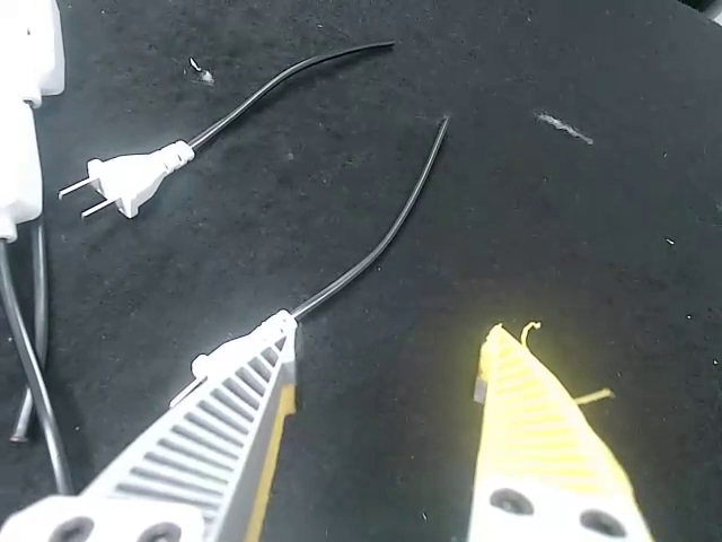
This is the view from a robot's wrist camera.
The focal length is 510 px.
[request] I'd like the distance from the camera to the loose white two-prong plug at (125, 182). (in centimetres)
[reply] 19.8 centimetres
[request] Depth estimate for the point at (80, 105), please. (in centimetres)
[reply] 21.8 centimetres
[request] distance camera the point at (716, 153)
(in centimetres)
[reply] 30.2 centimetres
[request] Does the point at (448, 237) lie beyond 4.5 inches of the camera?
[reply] yes
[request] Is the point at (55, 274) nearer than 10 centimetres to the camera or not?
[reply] no
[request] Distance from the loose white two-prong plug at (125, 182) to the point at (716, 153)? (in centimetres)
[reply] 32.2 centimetres
